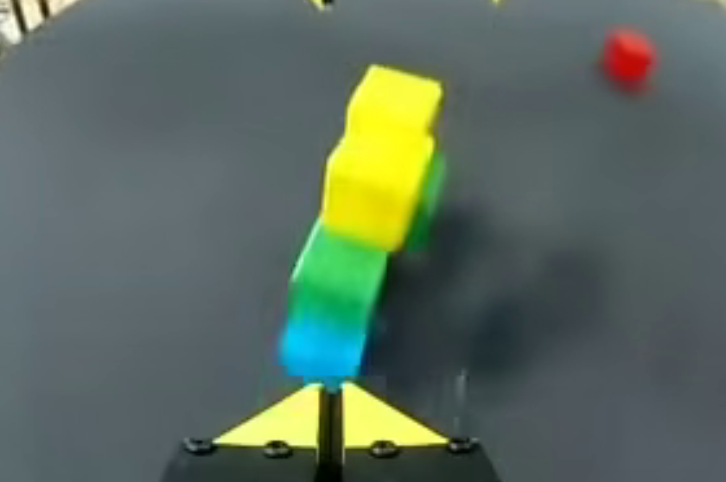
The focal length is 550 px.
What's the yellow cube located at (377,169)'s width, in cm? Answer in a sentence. It's about 3.1 centimeters across.
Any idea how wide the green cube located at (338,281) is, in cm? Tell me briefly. Roughly 3.0 centimeters.
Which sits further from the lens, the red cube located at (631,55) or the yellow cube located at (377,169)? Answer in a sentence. The red cube is further away.
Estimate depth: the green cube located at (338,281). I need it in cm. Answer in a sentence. It's 18.7 centimeters away.
